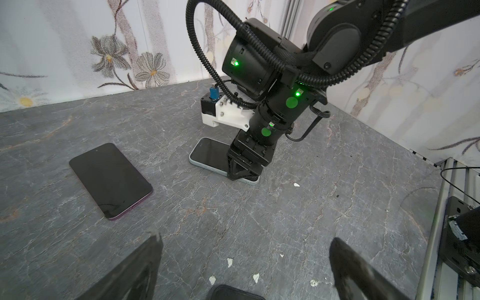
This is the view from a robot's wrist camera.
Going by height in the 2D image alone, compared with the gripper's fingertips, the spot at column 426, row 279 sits lower.
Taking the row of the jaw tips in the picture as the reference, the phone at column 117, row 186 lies above it.
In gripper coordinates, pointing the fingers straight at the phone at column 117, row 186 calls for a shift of 0.209 m left and 0.090 m down.
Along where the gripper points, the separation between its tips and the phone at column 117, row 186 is 0.161 m.
